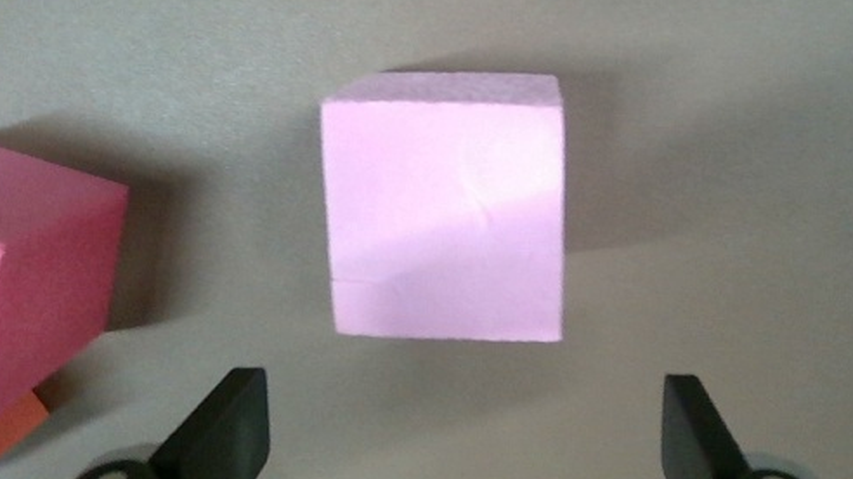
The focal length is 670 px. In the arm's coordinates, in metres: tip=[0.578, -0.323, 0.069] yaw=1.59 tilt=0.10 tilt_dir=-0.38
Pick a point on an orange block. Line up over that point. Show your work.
Orange block: pixel (7, 433)
Spot straight below the gripper: (487, 292)
Error right in the picture: about -0.174 m
Error up in the picture: about -0.049 m
Picture right, in the arm's axes = (cos(yaw), sin(yaw)) = (cos(1.59), sin(1.59)) = (-0.019, 1.000)
Picture up, in the arm's axes = (-sin(yaw), cos(yaw)) = (-1.000, -0.019)
Move = error right * picture right + error up * picture up = -0.174 * (-0.019, 1.000) + (-0.049) * (-1.000, -0.019) = (0.052, -0.173) m
Goal = tip + move = (0.578, -0.323) + (0.052, -0.173) = (0.630, -0.496) m
Distance to move = sqrt(0.052^2 + (-0.173)^2) = 0.181 m
Already lined up (within 0.02 m)? 0.181 >= 0.02, so no
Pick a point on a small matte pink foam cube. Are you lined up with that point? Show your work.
Small matte pink foam cube: pixel (442, 164)
Spot straight below the gripper: (487, 292)
Error right in the picture: about -0.005 m
Error up in the picture: about 0.058 m
Picture right, in the arm's axes = (cos(yaw), sin(yaw)) = (cos(1.59), sin(1.59)) = (-0.019, 1.000)
Picture up, in the arm's axes = (-sin(yaw), cos(yaw)) = (-1.000, -0.019)
Move = error right * picture right + error up * picture up = -0.005 * (-0.019, 1.000) + 0.058 * (-1.000, -0.019) = (-0.058, -0.006) m
Goal = tip + move = (0.578, -0.323) + (-0.058, -0.006) = (0.520, -0.329) m
Distance to move = sqrt((-0.058)^2 + (-0.006)^2) = 0.058 m
Lined up (within 0.02 m)? 0.058 >= 0.02, so no
